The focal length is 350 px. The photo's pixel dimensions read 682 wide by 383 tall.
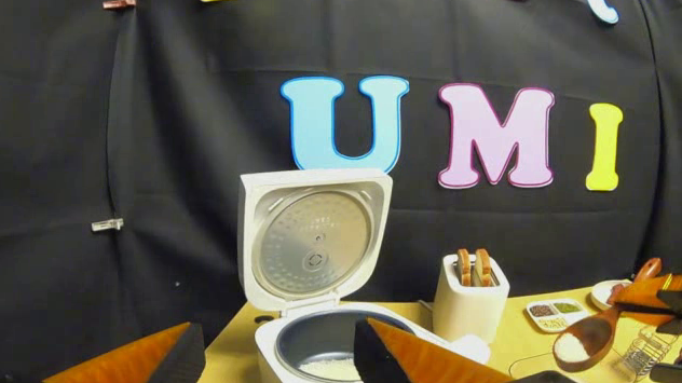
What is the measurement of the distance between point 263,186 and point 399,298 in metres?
0.64

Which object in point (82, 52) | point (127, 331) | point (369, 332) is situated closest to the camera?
point (369, 332)

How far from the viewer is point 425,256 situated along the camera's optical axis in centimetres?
89.4

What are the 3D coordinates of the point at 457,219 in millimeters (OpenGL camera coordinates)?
(311, -87, -883)

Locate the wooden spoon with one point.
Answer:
(585,338)

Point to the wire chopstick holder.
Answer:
(642, 352)

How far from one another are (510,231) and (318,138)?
23.66 inches

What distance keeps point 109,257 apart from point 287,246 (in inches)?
25.77

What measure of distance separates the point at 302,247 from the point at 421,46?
687mm

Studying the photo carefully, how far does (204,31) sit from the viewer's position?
82.2 centimetres

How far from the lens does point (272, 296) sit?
507mm

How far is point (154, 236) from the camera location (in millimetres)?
876

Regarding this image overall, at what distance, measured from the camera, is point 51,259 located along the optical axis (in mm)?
593

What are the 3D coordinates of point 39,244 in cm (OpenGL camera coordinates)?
(-67.4, -15.9, -55.9)

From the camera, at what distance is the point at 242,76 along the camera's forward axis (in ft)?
2.75

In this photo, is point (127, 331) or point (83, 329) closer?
point (83, 329)

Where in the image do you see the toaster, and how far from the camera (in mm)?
(469,298), 598 mm

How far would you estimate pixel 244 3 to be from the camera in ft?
2.66

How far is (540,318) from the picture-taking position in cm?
67.4
